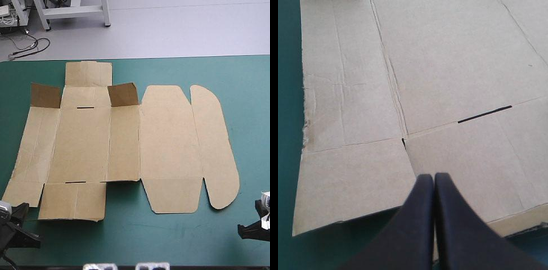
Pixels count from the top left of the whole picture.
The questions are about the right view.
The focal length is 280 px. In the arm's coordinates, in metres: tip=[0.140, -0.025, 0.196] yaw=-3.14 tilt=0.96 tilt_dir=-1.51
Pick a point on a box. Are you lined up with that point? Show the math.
Box: at (466, 74)
Going straight down, the gripper lands at: (448, 249)
Error right in the image ≈ 0.033 m
Error up in the image ≈ 0.188 m
Image right, in the arm's axes = (cos(yaw), sin(yaw)) = (cos(-3.14), sin(-3.14)) = (-1.000, -0.002)
Image up, in the arm's axes = (-sin(yaw), cos(yaw)) = (0.002, -1.000)
Move = error right * image right + error up * image up = 0.033 * (-1.000, -0.002) + 0.188 * (0.002, -1.000) = (-0.033, -0.188) m
Target = tip + move = (0.140, -0.025) + (-0.033, -0.188) = (0.107, -0.213) m
Length of the move = sqrt((-0.033)^2 + (-0.188)^2) = 0.191 m
Lined up (within 0.02 m)? 0.191 >= 0.02, so no
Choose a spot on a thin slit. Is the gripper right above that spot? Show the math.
Thin slit: at (484, 114)
Going straight down, the gripper lands at: (448, 249)
Error right in the image ≈ 0.046 m
Error up in the image ≈ 0.130 m
Image right, in the arm's axes = (cos(yaw), sin(yaw)) = (cos(-3.14), sin(-3.14)) = (-1.000, -0.002)
Image up, in the arm's axes = (-sin(yaw), cos(yaw)) = (0.002, -1.000)
Move = error right * image right + error up * image up = 0.046 * (-1.000, -0.002) + 0.130 * (0.002, -1.000) = (-0.046, -0.130) m
Target = tip + move = (0.140, -0.025) + (-0.046, -0.130) = (0.094, -0.155) m
Length of the move = sqrt((-0.046)^2 + (-0.130)^2) = 0.138 m
Lined up (within 0.02 m)? 0.138 >= 0.02, so no
